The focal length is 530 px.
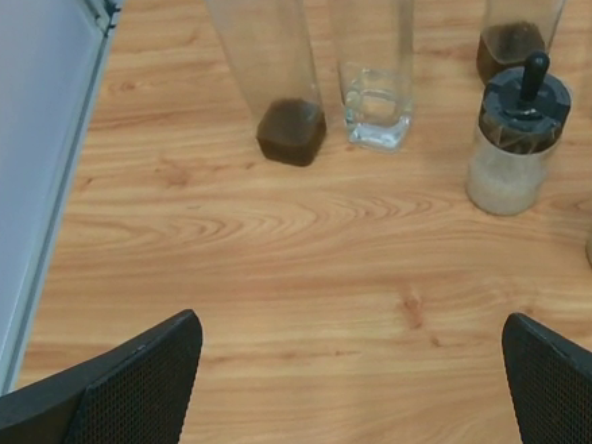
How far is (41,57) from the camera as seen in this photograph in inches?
23.67

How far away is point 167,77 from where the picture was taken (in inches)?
23.40

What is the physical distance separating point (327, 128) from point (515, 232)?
201 mm

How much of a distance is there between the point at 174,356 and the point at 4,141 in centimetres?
49.1

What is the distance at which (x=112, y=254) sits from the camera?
0.491 metres

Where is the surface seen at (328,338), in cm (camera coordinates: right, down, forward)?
(2.6, 9.2, 41.3)

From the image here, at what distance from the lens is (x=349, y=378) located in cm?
39.3

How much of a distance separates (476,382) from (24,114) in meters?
0.505

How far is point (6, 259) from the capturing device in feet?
1.726

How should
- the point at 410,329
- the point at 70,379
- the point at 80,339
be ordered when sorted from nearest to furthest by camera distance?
the point at 70,379 < the point at 410,329 < the point at 80,339

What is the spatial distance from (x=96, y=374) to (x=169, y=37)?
1.927 ft

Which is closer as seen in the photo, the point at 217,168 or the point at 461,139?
the point at 461,139

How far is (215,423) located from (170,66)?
388 millimetres

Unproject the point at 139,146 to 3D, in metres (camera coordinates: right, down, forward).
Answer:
(-0.154, -0.074, 0.551)

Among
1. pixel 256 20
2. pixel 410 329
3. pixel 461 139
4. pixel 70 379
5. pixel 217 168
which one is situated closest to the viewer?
pixel 70 379

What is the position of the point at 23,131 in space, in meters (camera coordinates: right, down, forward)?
(-0.272, -0.090, 0.567)

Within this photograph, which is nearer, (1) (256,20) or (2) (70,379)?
(2) (70,379)

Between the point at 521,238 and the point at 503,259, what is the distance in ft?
0.086

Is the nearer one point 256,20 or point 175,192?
point 256,20

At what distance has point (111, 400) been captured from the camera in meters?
0.097

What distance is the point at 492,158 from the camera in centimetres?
38.5

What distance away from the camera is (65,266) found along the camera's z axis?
1.620 feet

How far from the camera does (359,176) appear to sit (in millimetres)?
486
